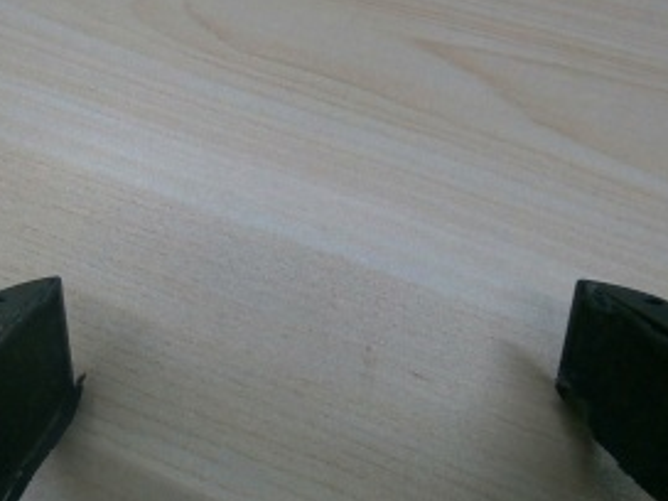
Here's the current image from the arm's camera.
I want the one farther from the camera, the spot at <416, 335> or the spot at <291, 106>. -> It's the spot at <291, 106>.
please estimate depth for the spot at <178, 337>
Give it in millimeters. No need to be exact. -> 100mm from the camera.
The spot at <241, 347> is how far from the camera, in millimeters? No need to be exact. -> It's roughly 101mm from the lens.
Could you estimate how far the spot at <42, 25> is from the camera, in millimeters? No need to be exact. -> Its depth is about 137mm.
